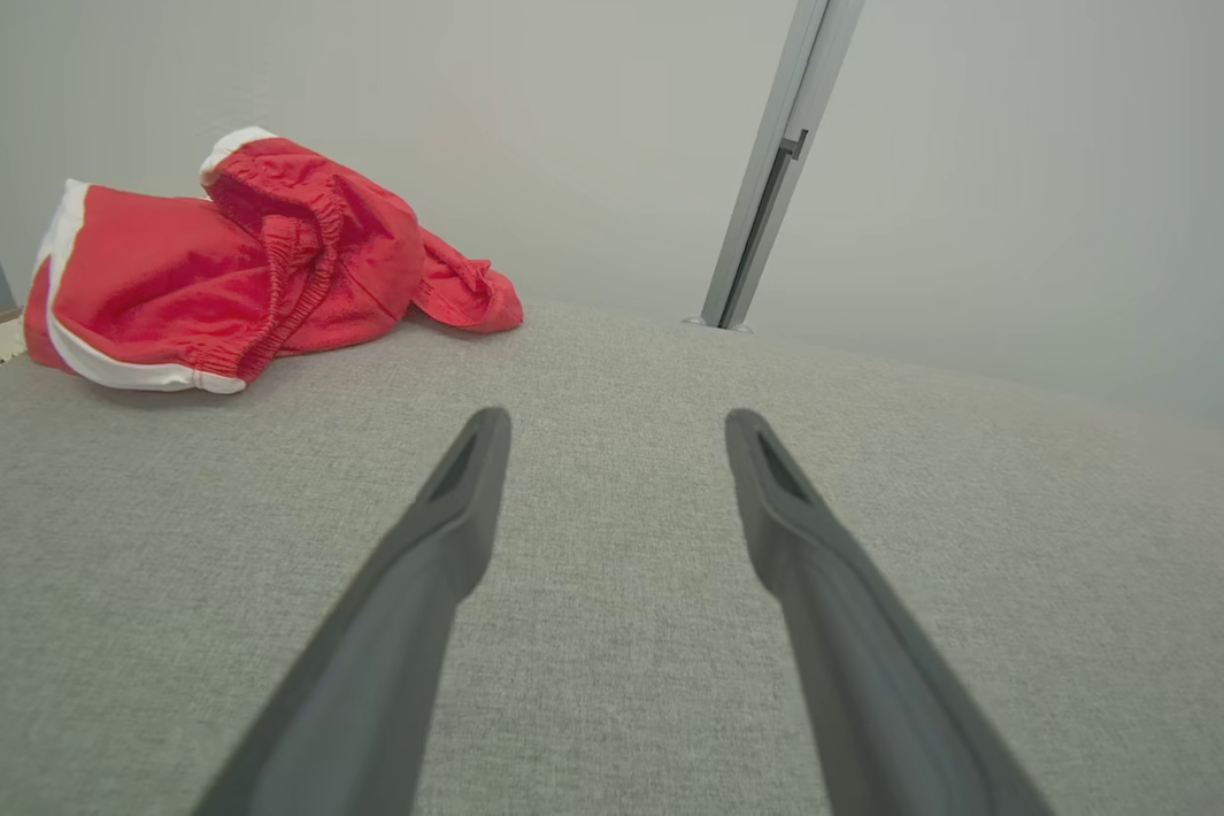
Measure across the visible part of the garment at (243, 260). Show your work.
True size: about 21.1 cm
Endpoints: (25, 311), (416, 220)
Apparent size = sqrt((416 - 25)^2 + (311 - 220)^2) = 401 px
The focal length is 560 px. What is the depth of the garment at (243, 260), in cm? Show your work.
Distance = focal length * true size / apparent size = 560 * 21.1 / 401 = 29.5 cm
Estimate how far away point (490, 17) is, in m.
0.589
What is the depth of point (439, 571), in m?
0.073
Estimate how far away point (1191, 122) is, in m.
0.636
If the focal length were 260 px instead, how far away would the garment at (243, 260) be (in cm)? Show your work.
Distance = focal length * true size / apparent size = 260 * 21.1 / 401 = 13.7 cm
